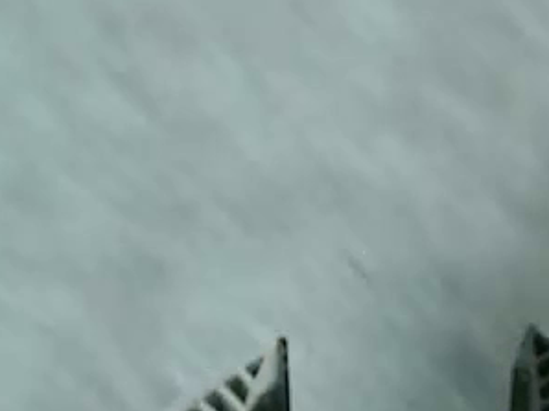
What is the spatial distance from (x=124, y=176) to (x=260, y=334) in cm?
5.4

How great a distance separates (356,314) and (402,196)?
3.2cm

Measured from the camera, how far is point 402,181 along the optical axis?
0.21 m

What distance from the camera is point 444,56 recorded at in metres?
0.22

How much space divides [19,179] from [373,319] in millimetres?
96

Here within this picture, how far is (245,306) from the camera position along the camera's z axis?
0.20m

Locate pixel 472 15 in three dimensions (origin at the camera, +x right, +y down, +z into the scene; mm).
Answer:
(53, -51, 222)

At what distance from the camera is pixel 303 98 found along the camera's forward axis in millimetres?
219

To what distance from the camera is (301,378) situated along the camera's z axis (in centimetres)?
19.9

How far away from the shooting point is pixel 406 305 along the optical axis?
7.91 inches

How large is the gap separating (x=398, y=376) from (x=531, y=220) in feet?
0.17

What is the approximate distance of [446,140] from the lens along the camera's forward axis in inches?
8.34

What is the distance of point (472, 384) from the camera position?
7.63 inches

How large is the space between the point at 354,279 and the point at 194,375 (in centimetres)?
4.5

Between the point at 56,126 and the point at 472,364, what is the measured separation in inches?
4.79

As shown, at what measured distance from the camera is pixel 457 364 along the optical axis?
7.70 inches

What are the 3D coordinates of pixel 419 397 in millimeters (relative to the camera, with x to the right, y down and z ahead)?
(34, 46, 194)

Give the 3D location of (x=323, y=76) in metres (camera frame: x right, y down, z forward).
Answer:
(0.013, -0.034, 0.220)
